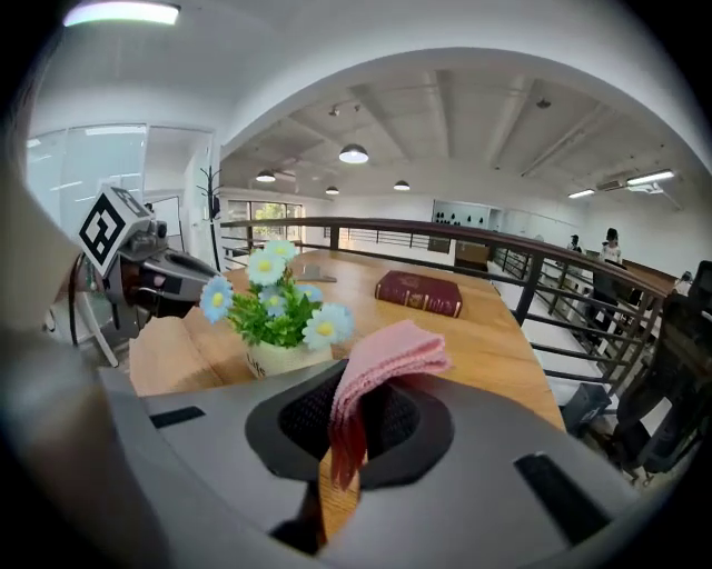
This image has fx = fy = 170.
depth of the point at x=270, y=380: 2.8 inches
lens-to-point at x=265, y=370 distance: 6.7 inches
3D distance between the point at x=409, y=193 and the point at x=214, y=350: 238.3 inches
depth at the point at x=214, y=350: 8.8 inches
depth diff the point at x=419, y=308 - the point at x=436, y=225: -15.9 inches
